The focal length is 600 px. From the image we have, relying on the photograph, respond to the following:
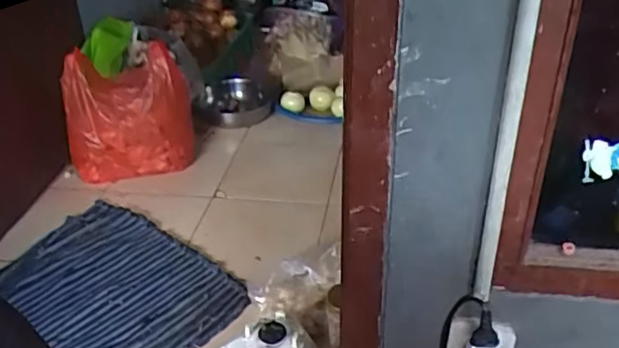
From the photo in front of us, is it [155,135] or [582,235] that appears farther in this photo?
[155,135]

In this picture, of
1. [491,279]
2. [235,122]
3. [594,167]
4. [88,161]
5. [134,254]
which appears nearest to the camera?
[594,167]

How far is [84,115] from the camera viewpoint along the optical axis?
1378 millimetres

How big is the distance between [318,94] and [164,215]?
1.770ft

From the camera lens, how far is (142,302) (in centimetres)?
117.7

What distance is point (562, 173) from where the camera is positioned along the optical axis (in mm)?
636

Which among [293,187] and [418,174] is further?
[293,187]

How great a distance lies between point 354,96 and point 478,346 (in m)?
0.337

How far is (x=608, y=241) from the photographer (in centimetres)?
65.9

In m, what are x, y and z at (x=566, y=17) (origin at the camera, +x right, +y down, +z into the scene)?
(0.225, -0.137, 0.526)

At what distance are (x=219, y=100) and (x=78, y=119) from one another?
16.02 inches

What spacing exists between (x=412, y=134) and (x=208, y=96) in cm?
115.0

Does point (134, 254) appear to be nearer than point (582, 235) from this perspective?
No

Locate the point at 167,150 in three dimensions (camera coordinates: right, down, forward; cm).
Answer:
(-34.2, -5.7, 145.2)

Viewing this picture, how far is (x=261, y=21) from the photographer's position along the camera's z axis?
1984 mm

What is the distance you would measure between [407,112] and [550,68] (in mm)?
134

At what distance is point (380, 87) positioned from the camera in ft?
1.872

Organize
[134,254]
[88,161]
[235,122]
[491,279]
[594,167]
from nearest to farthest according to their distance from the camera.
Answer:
[594,167] → [491,279] → [134,254] → [88,161] → [235,122]

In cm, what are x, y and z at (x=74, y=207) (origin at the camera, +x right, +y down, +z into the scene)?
(-58.8, 8.3, 150.2)

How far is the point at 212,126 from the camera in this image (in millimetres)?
1585

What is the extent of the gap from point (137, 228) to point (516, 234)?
2.979 feet

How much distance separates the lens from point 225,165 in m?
1.490

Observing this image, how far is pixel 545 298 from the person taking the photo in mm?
677
